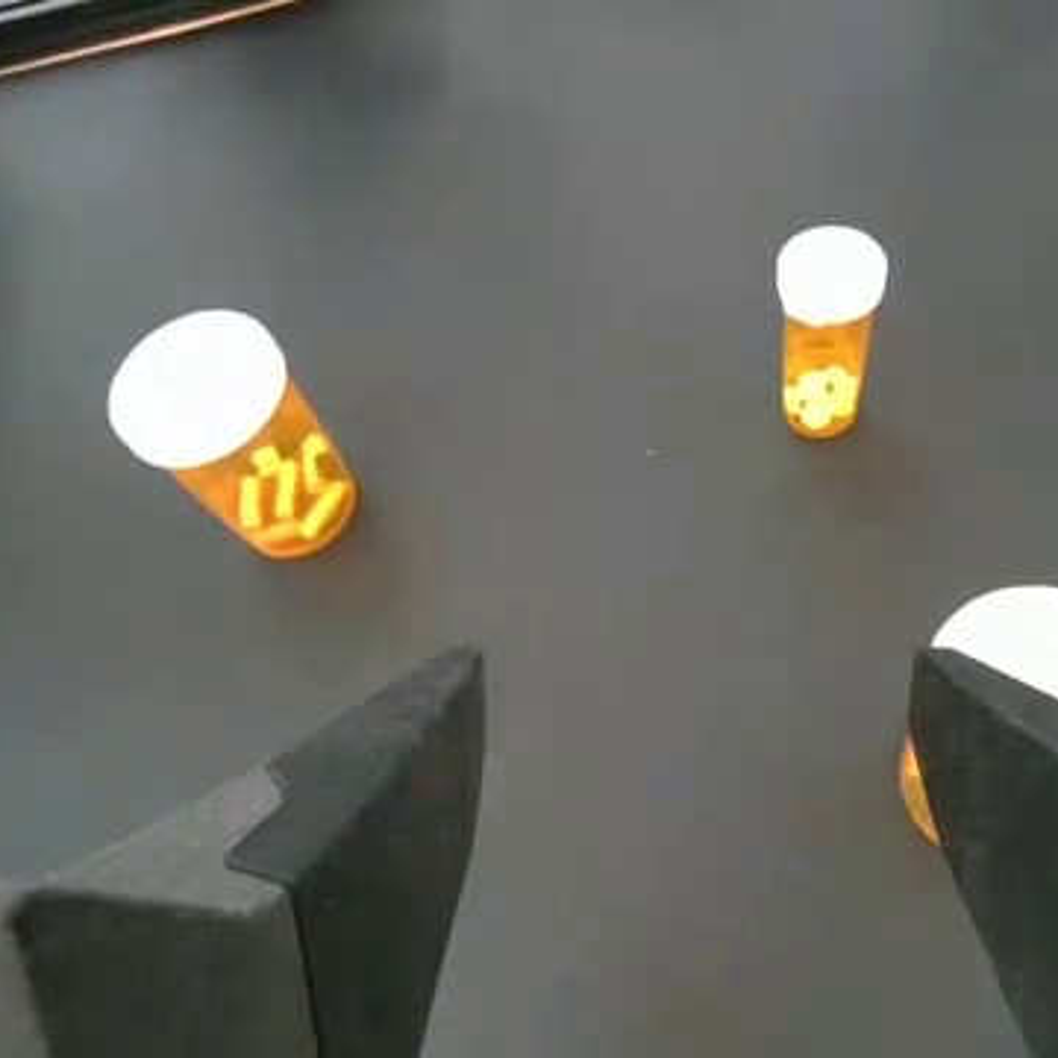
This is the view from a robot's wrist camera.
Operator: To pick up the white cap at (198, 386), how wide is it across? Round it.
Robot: roughly 5cm
